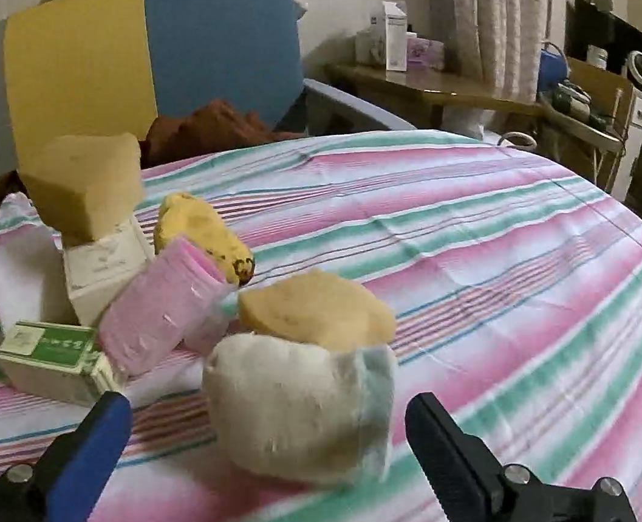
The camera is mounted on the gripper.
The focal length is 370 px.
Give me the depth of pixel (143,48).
Around 70.2 centimeters

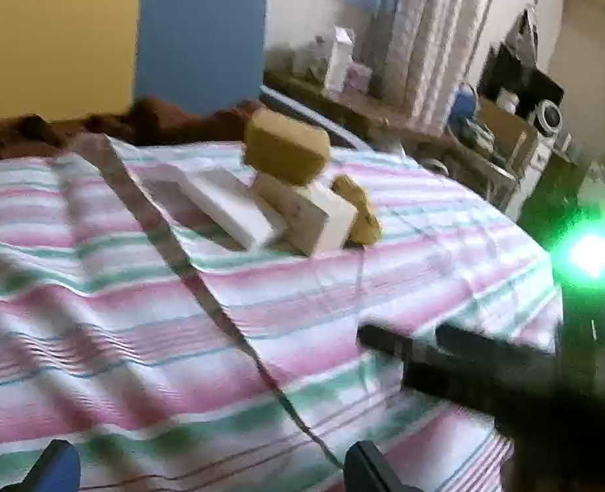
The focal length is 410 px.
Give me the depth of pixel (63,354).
Around 19.3 centimeters

